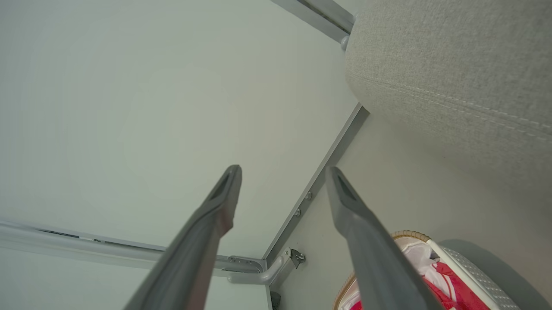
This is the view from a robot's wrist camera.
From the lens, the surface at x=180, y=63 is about 21.8 in away.
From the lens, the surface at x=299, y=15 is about 21.8 in away.
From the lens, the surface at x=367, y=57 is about 11.4 in away.
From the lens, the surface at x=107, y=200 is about 26.6 in away.
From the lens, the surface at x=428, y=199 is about 18.0 in away.
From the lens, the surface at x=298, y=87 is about 24.9 in away.
